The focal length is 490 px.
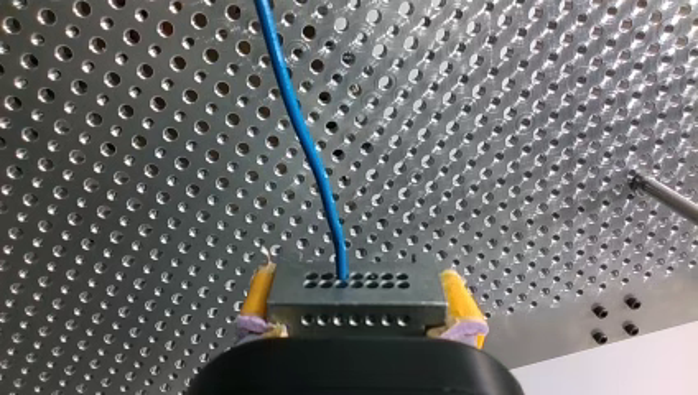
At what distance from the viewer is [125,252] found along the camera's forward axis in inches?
13.41

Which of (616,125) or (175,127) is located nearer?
(175,127)

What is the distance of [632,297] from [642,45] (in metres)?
0.209

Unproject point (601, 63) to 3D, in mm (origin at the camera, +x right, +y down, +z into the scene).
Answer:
(163, -96, 324)

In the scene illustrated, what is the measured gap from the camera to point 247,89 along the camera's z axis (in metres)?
0.302

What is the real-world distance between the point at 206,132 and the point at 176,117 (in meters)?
0.019

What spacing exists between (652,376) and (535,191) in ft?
0.822

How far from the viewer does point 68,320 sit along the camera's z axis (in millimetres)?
359

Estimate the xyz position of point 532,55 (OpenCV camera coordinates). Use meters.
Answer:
(0.115, -0.099, 0.316)

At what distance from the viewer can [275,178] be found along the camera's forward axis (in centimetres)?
33.0

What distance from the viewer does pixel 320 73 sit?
30.3cm

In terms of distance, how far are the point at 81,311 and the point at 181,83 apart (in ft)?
0.616

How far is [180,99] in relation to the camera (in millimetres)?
300

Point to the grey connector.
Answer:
(354, 313)

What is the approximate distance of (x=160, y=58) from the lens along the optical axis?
28.8 centimetres

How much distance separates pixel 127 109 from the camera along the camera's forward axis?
0.997 ft

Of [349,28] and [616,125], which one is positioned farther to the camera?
[616,125]

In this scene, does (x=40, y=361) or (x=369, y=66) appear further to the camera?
(x=40, y=361)
